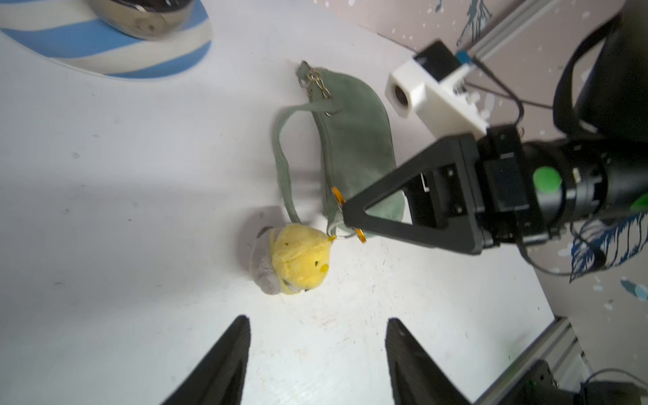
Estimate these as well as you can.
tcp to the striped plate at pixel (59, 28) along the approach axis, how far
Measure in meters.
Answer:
0.201 meters.
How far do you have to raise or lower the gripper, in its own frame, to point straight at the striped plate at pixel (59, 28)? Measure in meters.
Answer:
0.126 meters up.
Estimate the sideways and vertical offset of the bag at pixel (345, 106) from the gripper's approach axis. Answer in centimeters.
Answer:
4.3 centimeters to the right, then 4.4 centimeters up.
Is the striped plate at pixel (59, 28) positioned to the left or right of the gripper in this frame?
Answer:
Left.
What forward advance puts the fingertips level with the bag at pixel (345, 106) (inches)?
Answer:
13.5 inches.
